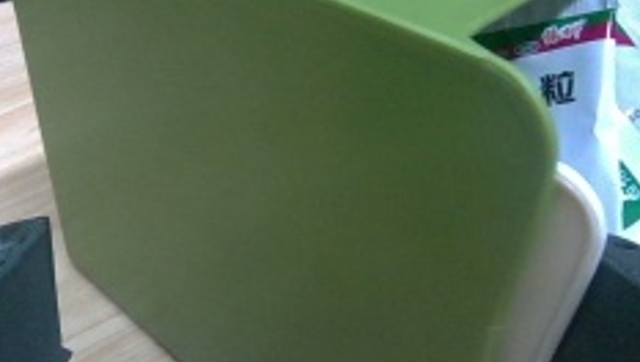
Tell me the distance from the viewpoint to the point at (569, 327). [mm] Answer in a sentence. That's 84 mm.
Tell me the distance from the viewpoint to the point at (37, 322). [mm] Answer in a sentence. That's 83 mm.
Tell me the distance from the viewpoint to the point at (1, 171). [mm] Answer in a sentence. That's 244 mm.
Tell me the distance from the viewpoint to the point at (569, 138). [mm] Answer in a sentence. That's 172 mm.
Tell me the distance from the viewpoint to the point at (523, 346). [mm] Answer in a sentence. That's 89 mm.
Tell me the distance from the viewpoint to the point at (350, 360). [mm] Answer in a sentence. That's 120 mm.
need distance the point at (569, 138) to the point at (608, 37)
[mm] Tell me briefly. Close to 28 mm.
